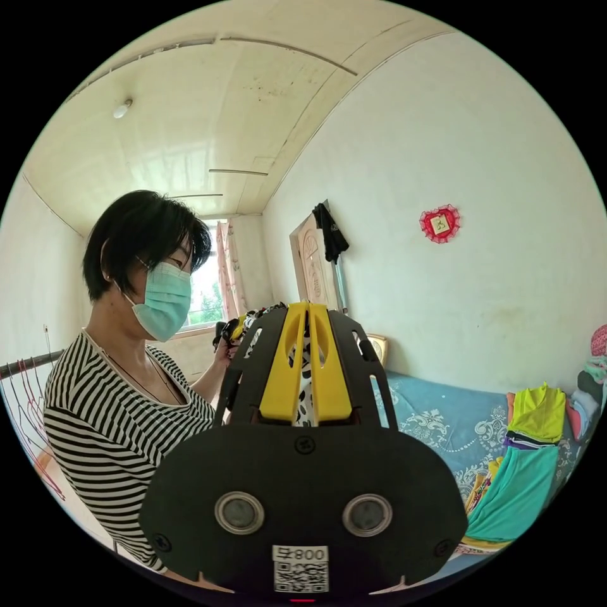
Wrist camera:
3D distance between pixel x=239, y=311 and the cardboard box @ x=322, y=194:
Not in this picture
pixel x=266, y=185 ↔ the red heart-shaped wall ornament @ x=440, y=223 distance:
2.9 metres
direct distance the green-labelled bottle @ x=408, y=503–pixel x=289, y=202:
Not found
